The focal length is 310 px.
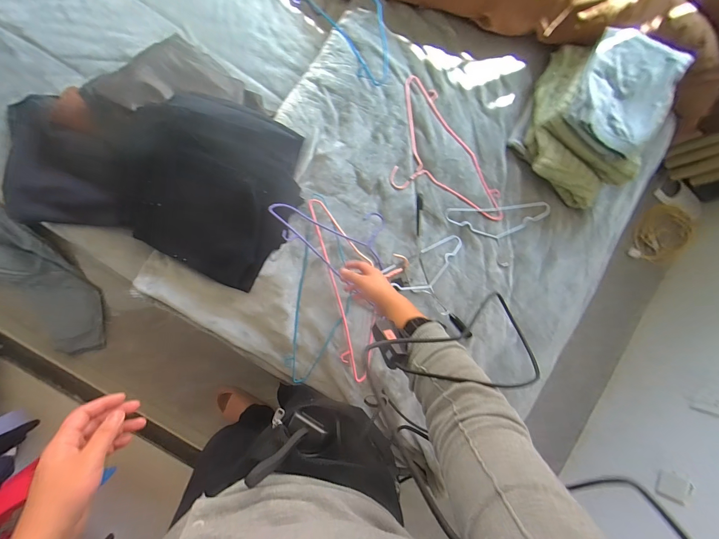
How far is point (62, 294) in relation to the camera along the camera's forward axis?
1060mm

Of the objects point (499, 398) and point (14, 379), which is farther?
point (14, 379)

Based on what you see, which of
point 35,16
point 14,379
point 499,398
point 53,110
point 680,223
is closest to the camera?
point 499,398

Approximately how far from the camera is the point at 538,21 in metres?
0.780

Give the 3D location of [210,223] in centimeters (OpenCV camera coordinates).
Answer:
(-31.8, -9.9, 66.0)

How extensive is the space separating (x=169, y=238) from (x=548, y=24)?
105.9 cm

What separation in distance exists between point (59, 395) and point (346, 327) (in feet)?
3.289

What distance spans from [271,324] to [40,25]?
86.0 cm

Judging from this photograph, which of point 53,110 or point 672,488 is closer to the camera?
point 53,110

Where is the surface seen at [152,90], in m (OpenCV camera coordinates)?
(-0.428, -0.370, 0.639)

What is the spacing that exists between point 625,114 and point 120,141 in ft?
3.745

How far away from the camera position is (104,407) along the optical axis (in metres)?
0.365

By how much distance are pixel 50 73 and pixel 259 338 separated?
76.4 cm

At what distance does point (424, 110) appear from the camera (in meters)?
0.798

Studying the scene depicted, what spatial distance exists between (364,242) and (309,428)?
454mm

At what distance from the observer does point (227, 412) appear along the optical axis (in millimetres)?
1113

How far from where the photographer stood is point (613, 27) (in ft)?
2.481

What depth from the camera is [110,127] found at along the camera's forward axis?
2.092 feet

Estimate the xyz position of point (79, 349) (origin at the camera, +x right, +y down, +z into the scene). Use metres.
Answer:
(-0.971, 0.278, 1.073)

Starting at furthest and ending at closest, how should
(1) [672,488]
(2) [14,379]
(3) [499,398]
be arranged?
(1) [672,488] → (2) [14,379] → (3) [499,398]

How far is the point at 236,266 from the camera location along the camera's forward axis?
27.10 inches

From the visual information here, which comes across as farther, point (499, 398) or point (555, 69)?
point (555, 69)

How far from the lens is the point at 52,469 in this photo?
29.9 cm
